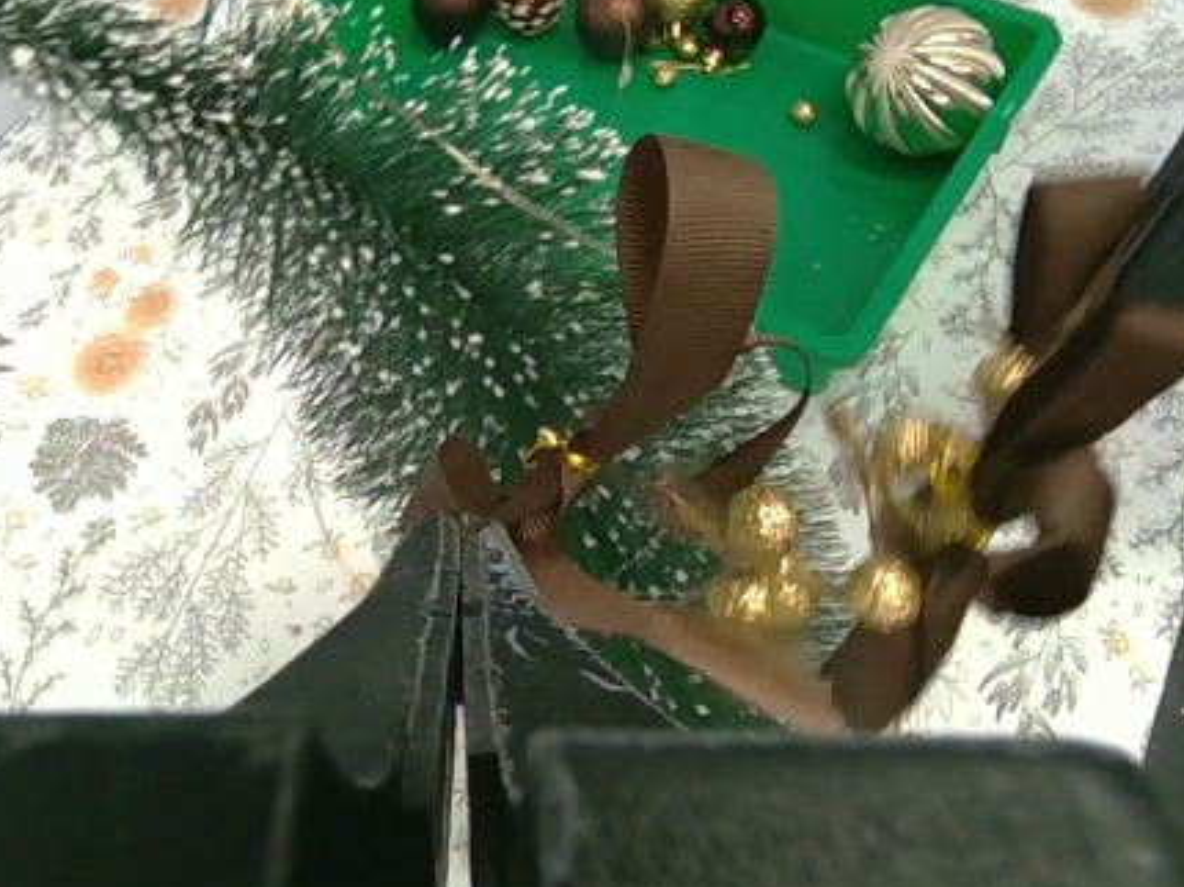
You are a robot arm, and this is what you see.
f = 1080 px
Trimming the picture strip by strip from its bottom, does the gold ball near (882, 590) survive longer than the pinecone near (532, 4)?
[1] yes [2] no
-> [2] no
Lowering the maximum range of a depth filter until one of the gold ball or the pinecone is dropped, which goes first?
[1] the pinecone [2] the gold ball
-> [1] the pinecone
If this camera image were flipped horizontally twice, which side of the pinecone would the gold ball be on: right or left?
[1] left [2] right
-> [2] right
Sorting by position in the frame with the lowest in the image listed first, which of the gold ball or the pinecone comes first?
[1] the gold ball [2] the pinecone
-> [1] the gold ball
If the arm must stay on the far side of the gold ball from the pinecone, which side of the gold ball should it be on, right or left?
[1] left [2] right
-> [2] right
